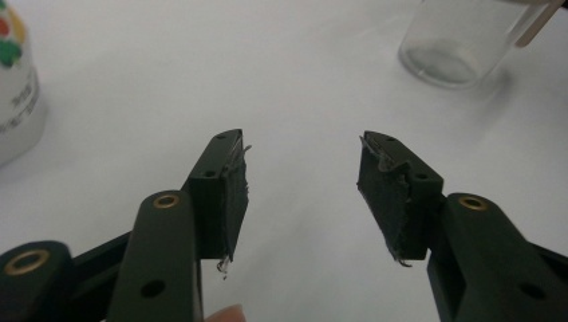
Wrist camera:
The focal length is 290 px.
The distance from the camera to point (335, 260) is 0.153 meters.
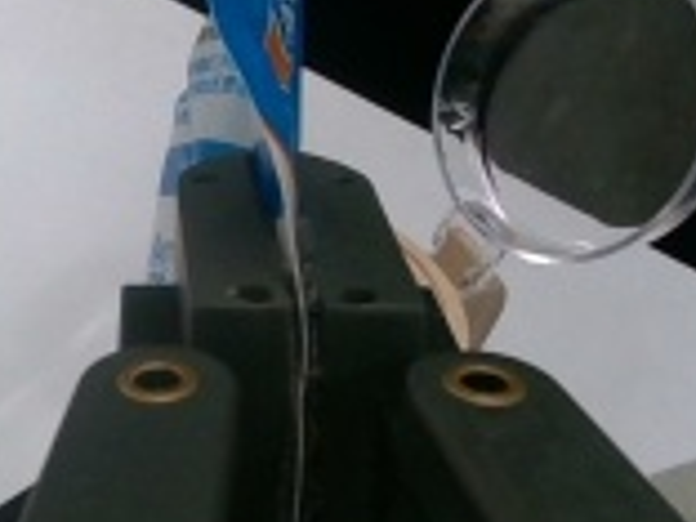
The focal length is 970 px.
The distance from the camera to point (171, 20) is 0.518 meters.
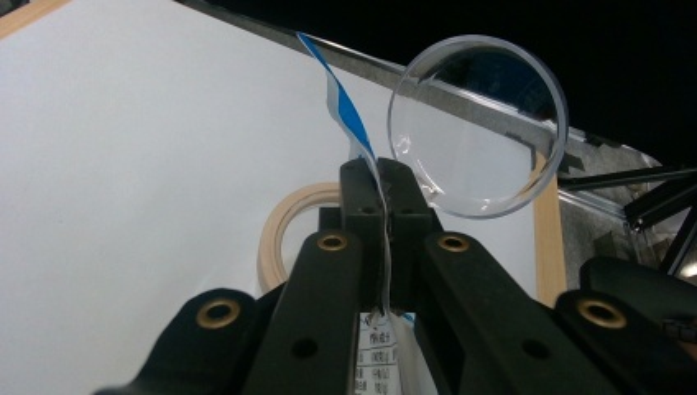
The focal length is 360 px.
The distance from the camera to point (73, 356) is 0.198 meters.
